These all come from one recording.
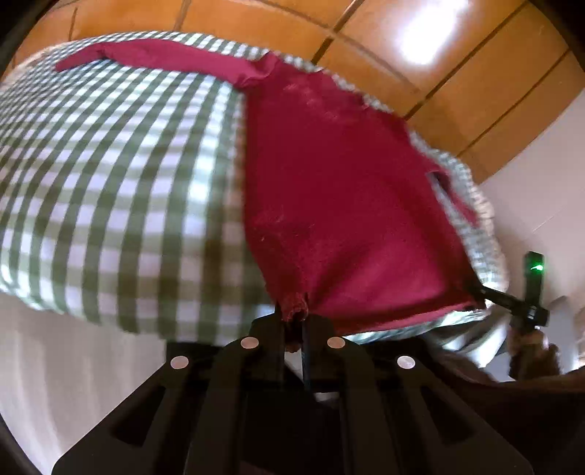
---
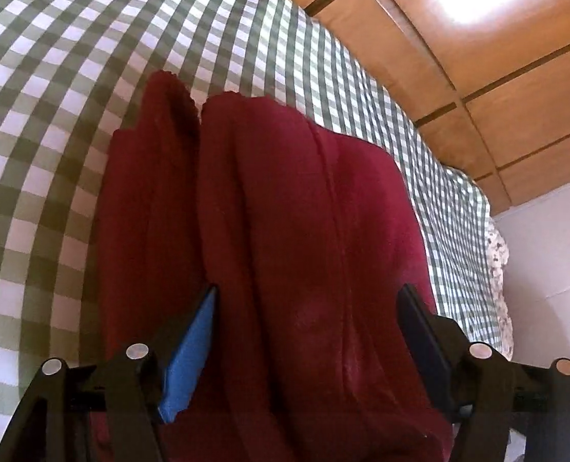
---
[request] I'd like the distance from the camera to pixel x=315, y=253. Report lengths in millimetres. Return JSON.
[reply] {"value_mm": 137}
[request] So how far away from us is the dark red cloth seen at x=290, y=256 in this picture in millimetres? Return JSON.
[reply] {"value_mm": 134}
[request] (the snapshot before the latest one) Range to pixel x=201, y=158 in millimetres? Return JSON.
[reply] {"value_mm": 178}
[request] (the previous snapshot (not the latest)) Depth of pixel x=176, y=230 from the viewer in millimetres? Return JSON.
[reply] {"value_mm": 145}
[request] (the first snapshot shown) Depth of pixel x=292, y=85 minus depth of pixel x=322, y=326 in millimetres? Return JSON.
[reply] {"value_mm": 217}
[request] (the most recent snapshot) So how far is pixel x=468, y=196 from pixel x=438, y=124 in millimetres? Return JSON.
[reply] {"value_mm": 248}
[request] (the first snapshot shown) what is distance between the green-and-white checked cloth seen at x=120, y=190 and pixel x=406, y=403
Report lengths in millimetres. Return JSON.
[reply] {"value_mm": 208}
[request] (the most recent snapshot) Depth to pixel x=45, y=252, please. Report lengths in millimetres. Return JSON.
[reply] {"value_mm": 114}
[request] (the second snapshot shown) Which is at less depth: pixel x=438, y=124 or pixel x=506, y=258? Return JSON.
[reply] {"value": "pixel x=438, y=124"}
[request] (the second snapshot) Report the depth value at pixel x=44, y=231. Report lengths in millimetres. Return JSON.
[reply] {"value_mm": 117}
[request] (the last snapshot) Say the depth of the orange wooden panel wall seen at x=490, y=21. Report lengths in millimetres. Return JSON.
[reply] {"value_mm": 393}
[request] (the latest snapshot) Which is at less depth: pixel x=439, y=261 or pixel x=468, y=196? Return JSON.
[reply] {"value": "pixel x=439, y=261"}
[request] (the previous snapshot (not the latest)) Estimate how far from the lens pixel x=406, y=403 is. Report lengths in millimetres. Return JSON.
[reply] {"value_mm": 44}
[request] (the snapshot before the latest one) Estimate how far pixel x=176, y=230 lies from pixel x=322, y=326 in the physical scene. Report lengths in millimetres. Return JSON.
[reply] {"value_mm": 119}
